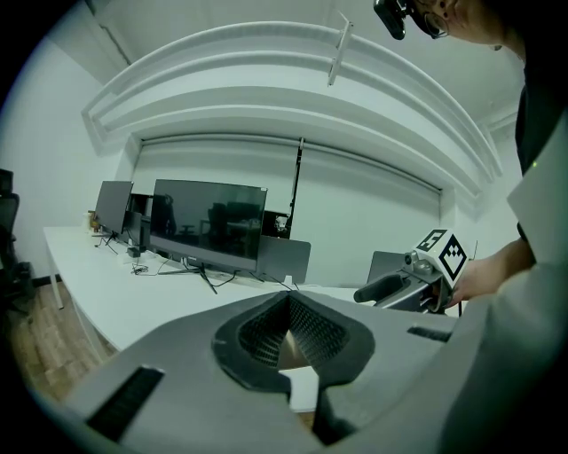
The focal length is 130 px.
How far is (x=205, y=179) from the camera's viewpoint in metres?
0.987

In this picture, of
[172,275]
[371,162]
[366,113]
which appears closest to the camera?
[172,275]

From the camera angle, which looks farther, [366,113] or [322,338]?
[366,113]

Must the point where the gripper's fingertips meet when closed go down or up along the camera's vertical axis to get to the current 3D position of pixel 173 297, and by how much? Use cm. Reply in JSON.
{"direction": "down", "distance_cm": 21.7}

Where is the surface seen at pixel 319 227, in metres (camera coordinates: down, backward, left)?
(0.012, -1.008, -0.268)

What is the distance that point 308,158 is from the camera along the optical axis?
101.3cm

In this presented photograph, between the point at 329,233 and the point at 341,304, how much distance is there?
3.214 feet

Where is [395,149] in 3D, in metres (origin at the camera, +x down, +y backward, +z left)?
(-0.628, -0.825, -0.903)

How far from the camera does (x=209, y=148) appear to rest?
99.1cm

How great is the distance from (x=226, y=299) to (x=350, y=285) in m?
0.963

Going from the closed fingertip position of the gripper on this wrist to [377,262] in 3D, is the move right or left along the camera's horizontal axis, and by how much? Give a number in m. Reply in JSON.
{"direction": "right", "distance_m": 0.572}

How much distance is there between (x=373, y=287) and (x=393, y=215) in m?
1.165

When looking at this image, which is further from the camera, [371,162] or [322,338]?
[371,162]

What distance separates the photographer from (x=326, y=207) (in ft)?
3.316

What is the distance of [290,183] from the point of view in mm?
1007

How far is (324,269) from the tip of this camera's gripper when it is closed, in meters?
0.984

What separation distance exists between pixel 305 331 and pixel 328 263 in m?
1.010

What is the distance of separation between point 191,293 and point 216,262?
0.560ft

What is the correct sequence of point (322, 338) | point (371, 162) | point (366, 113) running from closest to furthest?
1. point (322, 338)
2. point (366, 113)
3. point (371, 162)

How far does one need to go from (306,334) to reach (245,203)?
534 millimetres

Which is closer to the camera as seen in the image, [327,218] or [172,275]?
[172,275]

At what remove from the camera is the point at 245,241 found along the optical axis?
21.87 inches

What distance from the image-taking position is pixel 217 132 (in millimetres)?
967

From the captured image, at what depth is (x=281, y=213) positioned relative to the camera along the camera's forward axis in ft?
3.296

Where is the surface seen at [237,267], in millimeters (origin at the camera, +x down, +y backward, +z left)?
(184, -561, 210)

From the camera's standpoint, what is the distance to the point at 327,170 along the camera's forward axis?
1014 mm

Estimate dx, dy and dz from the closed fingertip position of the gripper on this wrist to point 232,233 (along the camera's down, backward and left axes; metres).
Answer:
(-0.020, -0.444, 0.235)
